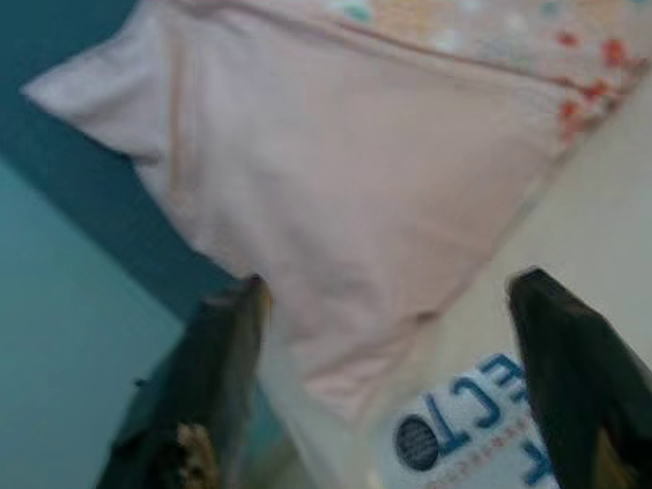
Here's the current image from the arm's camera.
<question>which of the point at x=462, y=436 and the point at x=8, y=155 does the camera see from farther away
Tell me briefly.</question>
<answer>The point at x=8, y=155 is farther.</answer>
<question>Looking at this photo, what's the depth of the point at x=362, y=435 in mm? Roughly is fine. Tell me briefly.</question>
<answer>About 369 mm.</answer>
<question>how far away is the point at x=133, y=406 from the camera in this shot
[mm] Roughly is fine. Tell me briefly.</question>
<answer>71 mm from the camera.</answer>
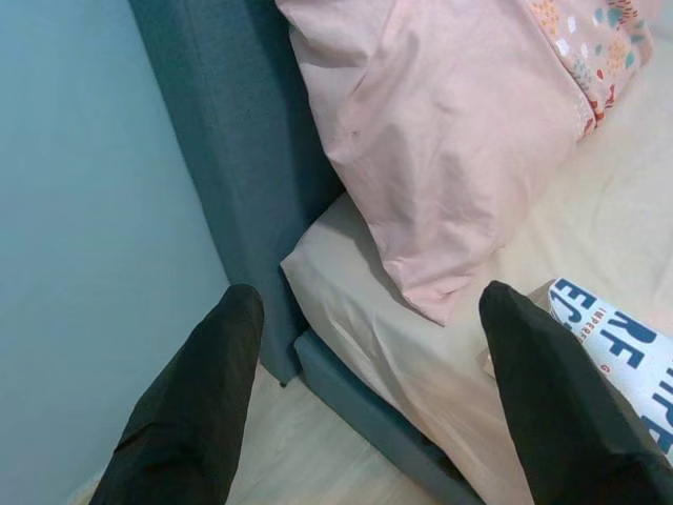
<question>which of the point at x=511, y=408 and the point at x=218, y=250 does the camera see from farther away
Tell me briefly.</question>
<answer>The point at x=218, y=250 is farther.</answer>
<question>Looking at this photo, what's the depth of the point at x=197, y=234 in mm? Roughly is fine. Tell me briefly.</question>
<answer>About 575 mm.</answer>
<question>how far away is the point at x=145, y=253 from the camera in this shot
[mm] Roughly is fine. Tell me briefly.</question>
<answer>531 mm from the camera.</answer>
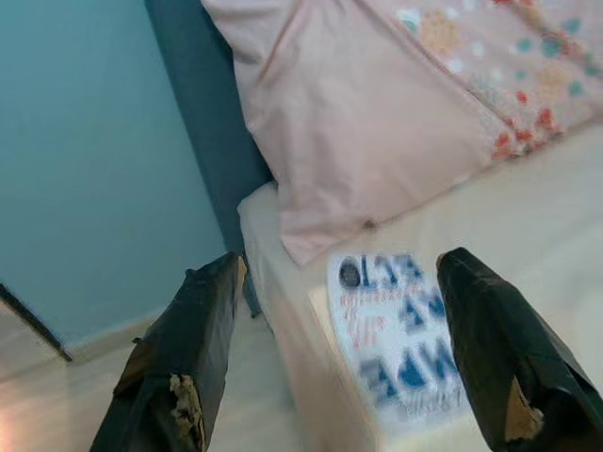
<question>which of the point at x=458, y=176 and the point at x=111, y=295 does the camera see from farther away
Tell me briefly.</question>
<answer>The point at x=111, y=295 is farther.</answer>
<question>Looking at this photo, what's the depth of the point at x=201, y=429 in mm? Roughly is fine. Tell me briefly.</question>
<answer>About 70 mm.</answer>
<question>how far away is the point at x=227, y=190 from the camera in this shot
[mm] Roughly is fine. Tell me briefly.</question>
<answer>669 mm from the camera.</answer>
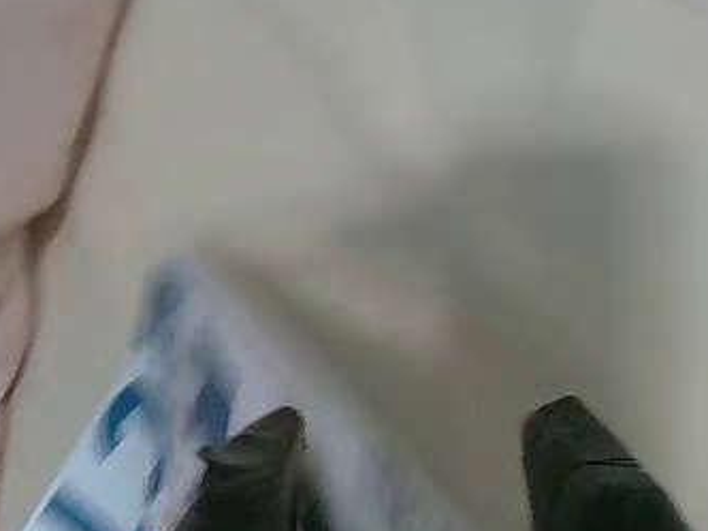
<question>which of the point at x=250, y=357 and the point at x=18, y=175 does the camera see from farther away
Tell me briefly.</question>
<answer>The point at x=18, y=175 is farther.</answer>
<question>Looking at this photo, what's the depth of the point at x=555, y=421 in mm? Roughly is fine. Tell me briefly.</question>
<answer>About 95 mm.</answer>
<question>how far away is the point at x=71, y=199 from the camera in this shot
[mm] Roughly is fine. Tell me briefly.</question>
<answer>310 mm from the camera.</answer>
